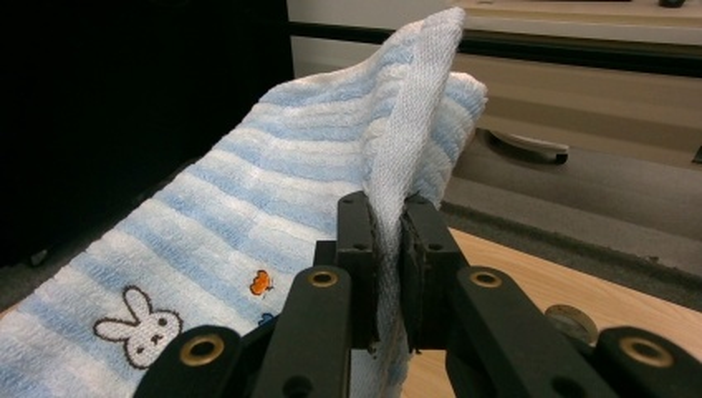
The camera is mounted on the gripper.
**Question:** Is it the surface at (605,209) or the towel @ (274,216) that's closer to the camera?
**Answer:** the towel @ (274,216)

**Question:** Does the camera see the surface at (134,130) at a greater distance than the surface at (600,87)? Return a boolean.
**Answer:** true

**Question:** So how far away from us is the surface at (666,334) in this picture?
**Answer:** 35.8 centimetres

**Question:** I need to know: is the surface at (242,242) nearer the camera than the surface at (249,88) is? Return a boolean.
**Answer:** true

**Question:** distance camera the surface at (565,274)
**Answer:** 42.6 centimetres

**Question:** I'd like to know the distance between the surface at (666,334) and the towel @ (274,216).
**Answer:** 43.0 centimetres

**Question:** What's the length of the vector from the surface at (565,274) to the surface at (242,242)?
**Answer:** 42.5 centimetres

